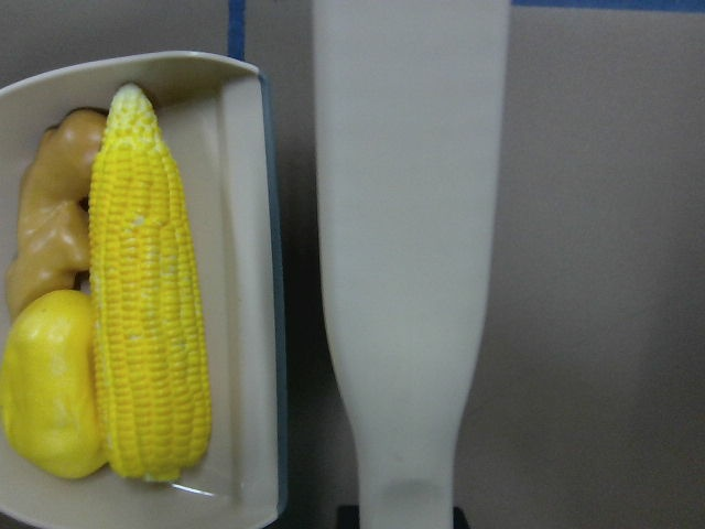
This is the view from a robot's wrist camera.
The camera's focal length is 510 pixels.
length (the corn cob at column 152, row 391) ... 194 millimetres.
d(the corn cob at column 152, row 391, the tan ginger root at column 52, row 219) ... 104 millimetres.
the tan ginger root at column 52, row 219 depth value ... 261 millimetres.
